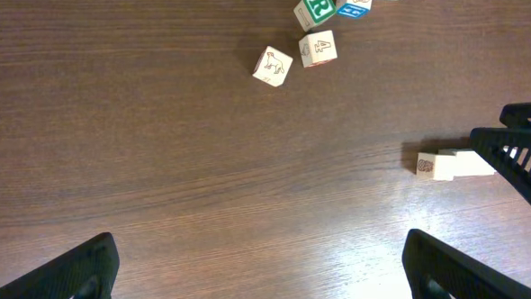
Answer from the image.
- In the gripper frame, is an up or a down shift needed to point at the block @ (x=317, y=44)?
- To aim directly at the block @ (x=317, y=44), the end effector must shift, in its own frame, up.
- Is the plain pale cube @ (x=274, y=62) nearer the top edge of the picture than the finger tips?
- Yes.
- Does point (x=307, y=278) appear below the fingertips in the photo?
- Yes.
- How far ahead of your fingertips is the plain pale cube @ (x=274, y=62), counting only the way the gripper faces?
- The forward distance from the fingertips along the gripper's pointing direction to the plain pale cube @ (x=274, y=62) is 23.9 centimeters.
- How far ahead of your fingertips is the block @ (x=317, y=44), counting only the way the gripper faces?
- The forward distance from the fingertips along the gripper's pointing direction to the block @ (x=317, y=44) is 25.6 centimeters.
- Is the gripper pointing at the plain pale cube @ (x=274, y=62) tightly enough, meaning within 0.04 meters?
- yes
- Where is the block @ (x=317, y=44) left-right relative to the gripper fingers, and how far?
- For the fingers to line up with the block @ (x=317, y=44), the hand should shift 5.8 centimeters to the right.
